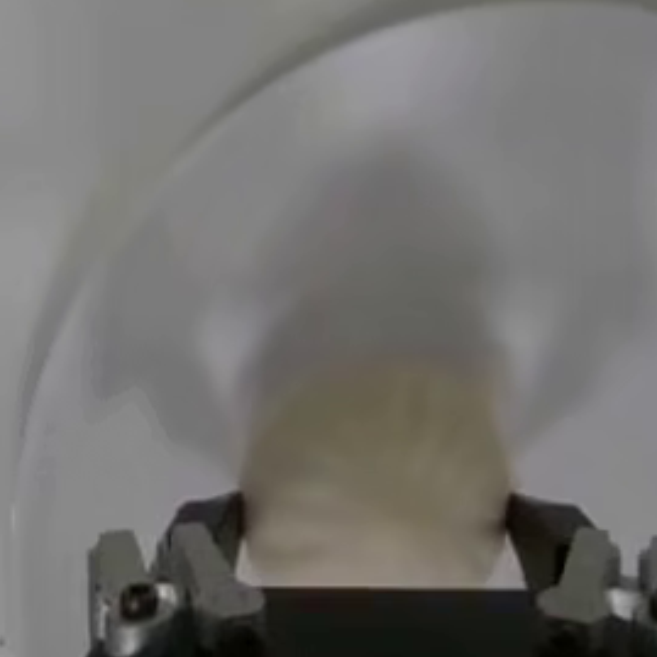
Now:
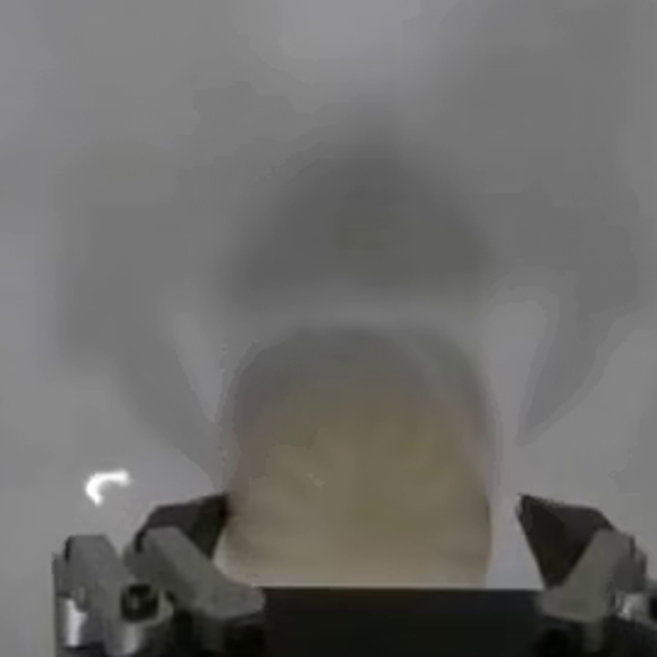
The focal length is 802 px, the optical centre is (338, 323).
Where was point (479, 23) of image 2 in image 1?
out of view
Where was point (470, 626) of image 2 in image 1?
on the gripper
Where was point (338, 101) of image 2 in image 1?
[562, 363]
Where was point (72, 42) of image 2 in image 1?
[316, 315]
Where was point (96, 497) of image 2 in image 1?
out of view
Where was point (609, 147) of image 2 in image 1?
out of view
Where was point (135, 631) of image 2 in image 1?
on the gripper
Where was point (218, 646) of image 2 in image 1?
on the gripper
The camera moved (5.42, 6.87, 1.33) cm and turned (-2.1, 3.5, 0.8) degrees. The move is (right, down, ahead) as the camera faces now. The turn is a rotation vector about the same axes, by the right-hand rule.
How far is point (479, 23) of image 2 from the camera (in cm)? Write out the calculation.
Match in image 1: out of view, so can't triangulate
Depth ~ 24.1 cm
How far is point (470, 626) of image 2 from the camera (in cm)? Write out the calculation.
Match in image 1: it moves with the camera, so can't triangulate
Depth ~ 15.3 cm
